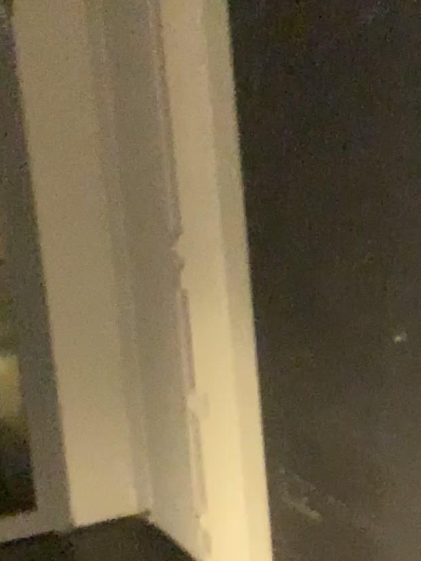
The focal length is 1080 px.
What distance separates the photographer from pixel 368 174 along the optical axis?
8.25ft

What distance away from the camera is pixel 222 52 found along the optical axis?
327cm

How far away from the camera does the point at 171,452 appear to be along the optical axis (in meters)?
4.04

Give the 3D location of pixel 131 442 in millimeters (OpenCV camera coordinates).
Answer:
(-319, 654, 4371)

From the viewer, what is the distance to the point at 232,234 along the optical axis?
324cm

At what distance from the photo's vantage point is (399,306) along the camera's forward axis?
2.46 m

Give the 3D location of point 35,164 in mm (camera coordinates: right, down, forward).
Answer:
(-660, -436, 4200)

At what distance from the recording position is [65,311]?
14.0ft

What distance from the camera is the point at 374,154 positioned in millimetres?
2475

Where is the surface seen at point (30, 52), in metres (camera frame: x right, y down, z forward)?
(-0.67, -0.84, 4.16)

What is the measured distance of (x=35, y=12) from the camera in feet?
13.6

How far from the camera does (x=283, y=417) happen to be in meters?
3.18
